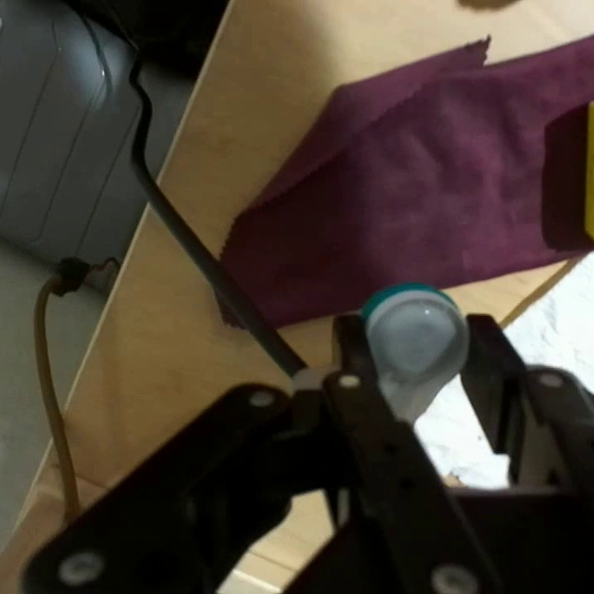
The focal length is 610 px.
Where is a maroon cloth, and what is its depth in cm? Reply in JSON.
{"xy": [424, 192], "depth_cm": 25.2}
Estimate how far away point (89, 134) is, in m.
0.814
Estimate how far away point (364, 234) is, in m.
0.261
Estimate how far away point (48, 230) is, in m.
0.876
